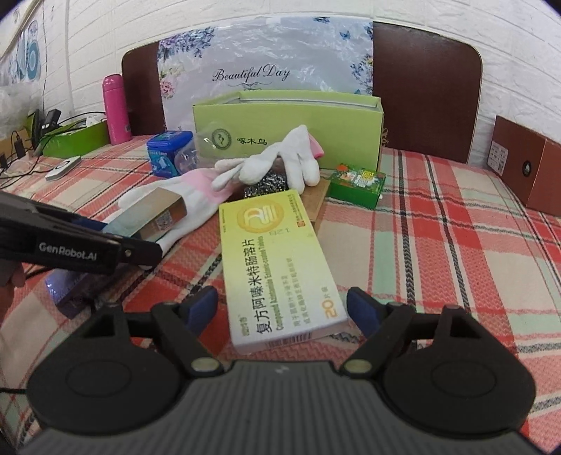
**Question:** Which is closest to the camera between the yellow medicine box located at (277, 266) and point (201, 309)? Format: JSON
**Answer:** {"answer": "point (201, 309)"}

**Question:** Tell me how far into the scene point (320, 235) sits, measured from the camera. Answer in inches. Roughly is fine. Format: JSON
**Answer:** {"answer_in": 9}

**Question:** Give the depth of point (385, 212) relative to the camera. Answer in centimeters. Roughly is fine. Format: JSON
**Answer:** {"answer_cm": 27}

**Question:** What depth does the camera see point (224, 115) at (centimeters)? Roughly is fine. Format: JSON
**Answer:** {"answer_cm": 35}

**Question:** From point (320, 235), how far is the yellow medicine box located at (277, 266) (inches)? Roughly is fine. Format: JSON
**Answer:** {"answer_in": 4}

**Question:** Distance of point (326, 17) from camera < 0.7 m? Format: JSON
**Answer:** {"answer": true}

